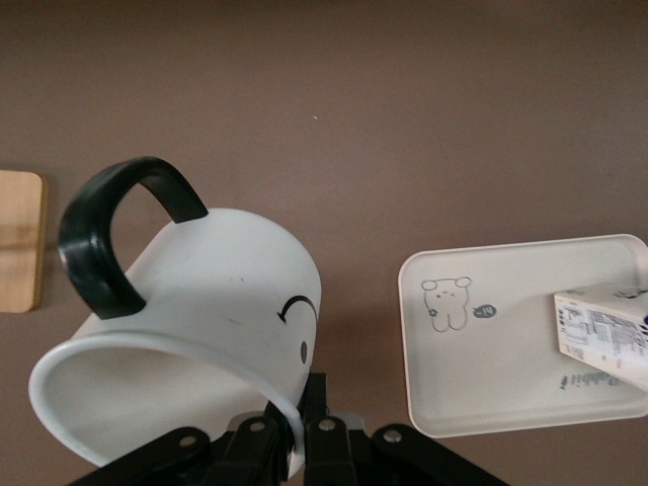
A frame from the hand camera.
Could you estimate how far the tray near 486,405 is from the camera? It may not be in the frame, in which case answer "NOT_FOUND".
Roughly 46.4 cm.
